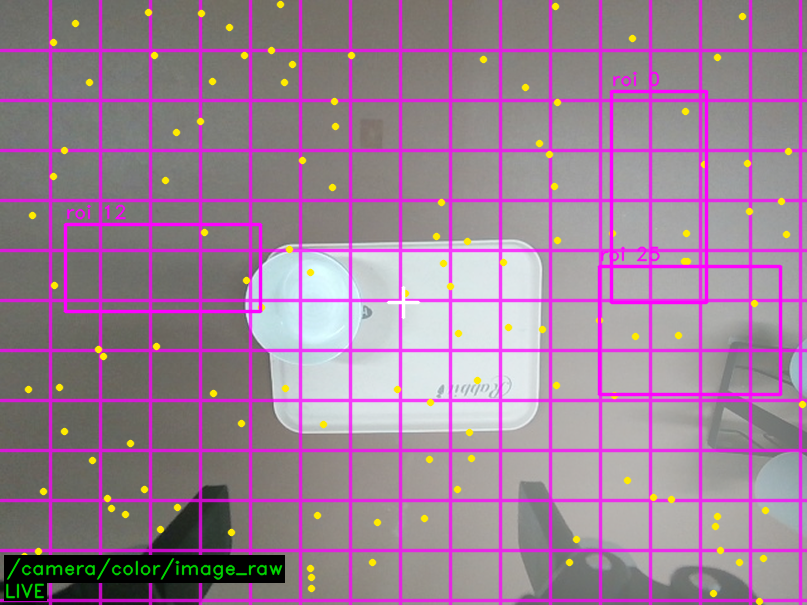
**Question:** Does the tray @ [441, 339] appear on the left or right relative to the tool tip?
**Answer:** right

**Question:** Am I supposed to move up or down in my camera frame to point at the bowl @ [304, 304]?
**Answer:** up

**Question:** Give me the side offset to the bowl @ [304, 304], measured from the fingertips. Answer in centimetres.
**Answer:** left 10.3 cm

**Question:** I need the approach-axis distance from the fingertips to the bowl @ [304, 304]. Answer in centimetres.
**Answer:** 37.6 cm

